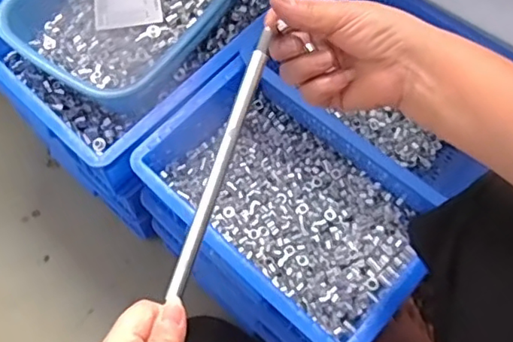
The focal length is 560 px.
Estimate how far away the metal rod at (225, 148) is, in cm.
39.9
